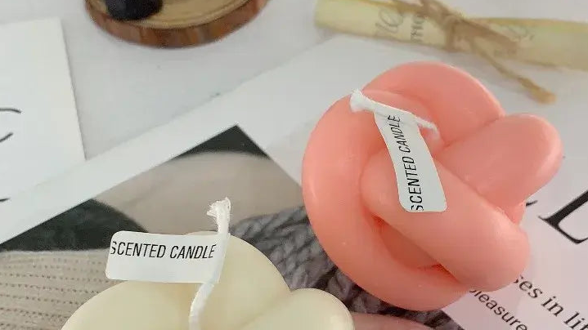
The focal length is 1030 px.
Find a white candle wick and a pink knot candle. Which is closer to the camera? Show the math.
White candle wick: at (208, 285), depth ~ 19.8 cm
Pink knot candle: at (464, 173), depth ~ 22.2 cm
Depths: 19.8 < 22.2
Answer: white candle wick
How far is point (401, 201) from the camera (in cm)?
21.5
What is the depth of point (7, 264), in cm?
26.5
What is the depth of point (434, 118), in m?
0.236
